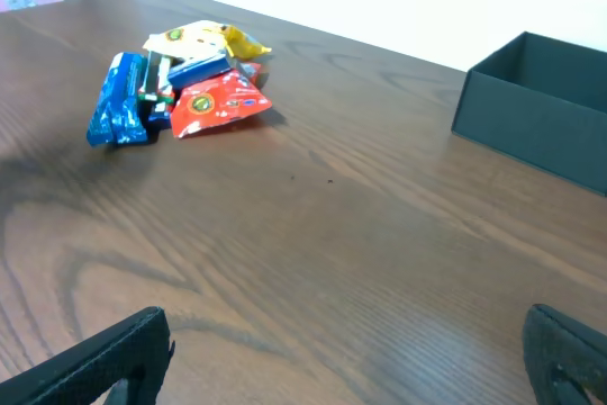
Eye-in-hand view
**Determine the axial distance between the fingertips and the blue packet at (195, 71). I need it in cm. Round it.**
Still 39 centimetres.

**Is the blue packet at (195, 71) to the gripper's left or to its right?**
The answer is left.

